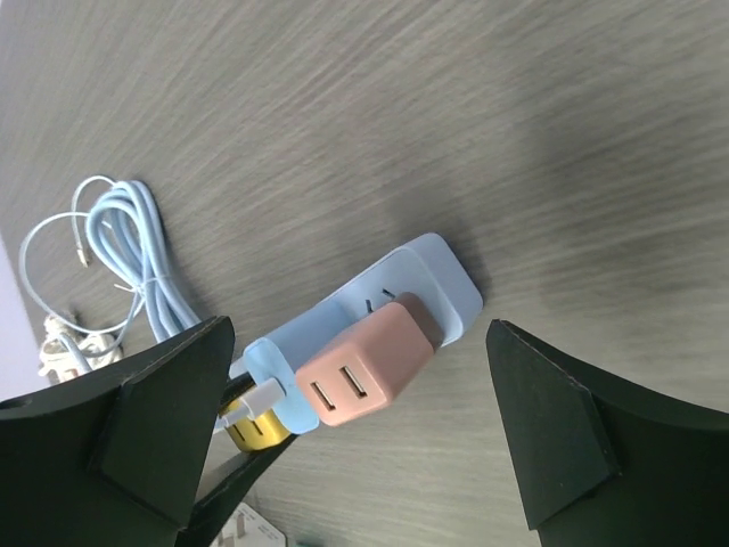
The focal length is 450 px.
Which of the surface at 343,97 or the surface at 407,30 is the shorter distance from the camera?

the surface at 407,30

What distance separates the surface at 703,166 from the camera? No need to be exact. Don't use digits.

fourteen centimetres

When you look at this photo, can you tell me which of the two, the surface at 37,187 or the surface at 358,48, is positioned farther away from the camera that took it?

the surface at 37,187

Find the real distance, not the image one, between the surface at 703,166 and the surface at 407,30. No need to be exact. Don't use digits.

twelve centimetres

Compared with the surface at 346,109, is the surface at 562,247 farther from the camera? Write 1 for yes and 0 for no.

0

